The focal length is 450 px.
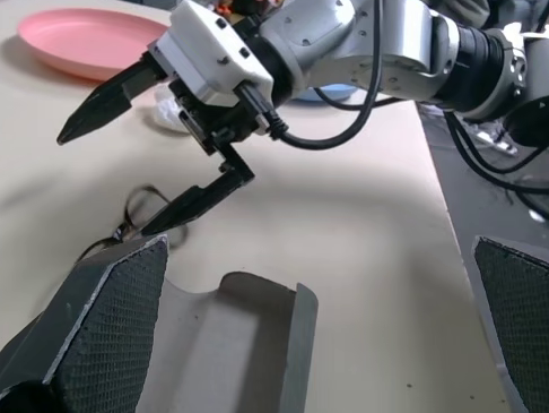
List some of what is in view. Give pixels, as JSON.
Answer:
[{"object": "glasses", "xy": [138, 215]}]

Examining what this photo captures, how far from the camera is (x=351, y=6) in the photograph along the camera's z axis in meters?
0.29

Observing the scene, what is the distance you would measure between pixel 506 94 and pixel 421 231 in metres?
0.12

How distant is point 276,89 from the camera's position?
0.29 meters

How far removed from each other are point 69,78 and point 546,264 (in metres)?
0.49

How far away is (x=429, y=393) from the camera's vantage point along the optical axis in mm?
241

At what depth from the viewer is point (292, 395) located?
21.5 centimetres

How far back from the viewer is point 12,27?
0.55 meters

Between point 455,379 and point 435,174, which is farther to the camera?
point 435,174

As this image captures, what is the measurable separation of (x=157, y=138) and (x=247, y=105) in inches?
7.46

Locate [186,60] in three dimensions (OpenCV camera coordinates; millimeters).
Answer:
(-46, -76, 235)

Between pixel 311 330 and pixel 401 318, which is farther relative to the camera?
pixel 401 318

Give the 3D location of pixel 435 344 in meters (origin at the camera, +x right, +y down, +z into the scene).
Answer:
(0.099, 0.085, 0.270)

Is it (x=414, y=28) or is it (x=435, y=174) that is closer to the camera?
(x=414, y=28)

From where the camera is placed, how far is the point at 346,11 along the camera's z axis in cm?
28.6

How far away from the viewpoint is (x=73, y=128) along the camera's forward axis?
0.919 feet

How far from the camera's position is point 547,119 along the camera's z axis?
32.7cm

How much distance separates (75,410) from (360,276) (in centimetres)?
26.2
